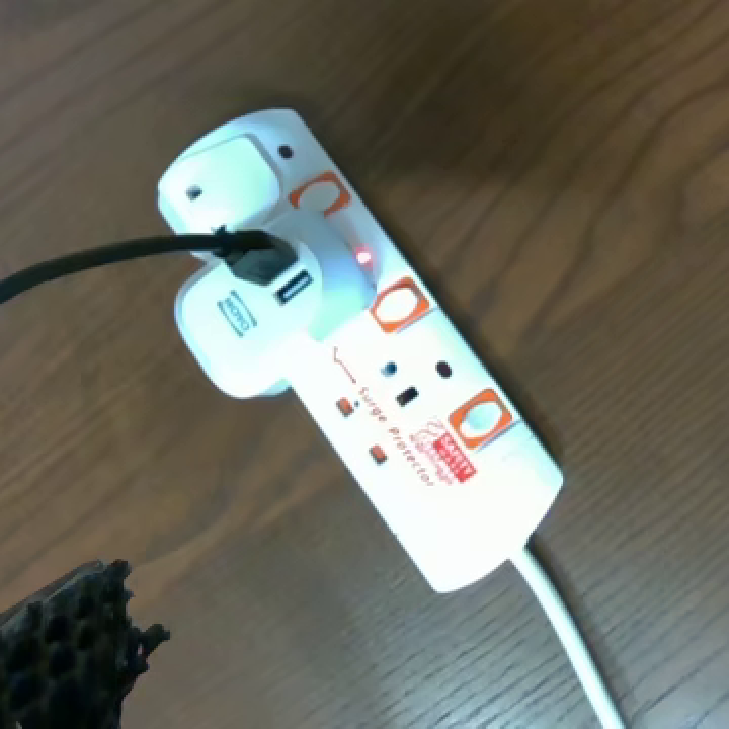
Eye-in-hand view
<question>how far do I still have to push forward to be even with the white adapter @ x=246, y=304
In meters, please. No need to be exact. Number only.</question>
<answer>0.14</answer>
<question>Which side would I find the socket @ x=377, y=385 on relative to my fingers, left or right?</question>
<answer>left</answer>
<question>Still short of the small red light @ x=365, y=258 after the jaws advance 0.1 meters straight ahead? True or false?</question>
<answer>True</answer>
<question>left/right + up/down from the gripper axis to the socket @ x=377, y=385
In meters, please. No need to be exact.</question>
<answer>0.02 left, 0.04 down</answer>
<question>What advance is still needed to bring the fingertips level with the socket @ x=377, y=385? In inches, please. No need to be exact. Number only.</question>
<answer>6</answer>
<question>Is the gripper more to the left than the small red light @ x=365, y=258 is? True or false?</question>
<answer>False</answer>
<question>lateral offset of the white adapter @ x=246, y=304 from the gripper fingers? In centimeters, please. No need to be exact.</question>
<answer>7 left</answer>
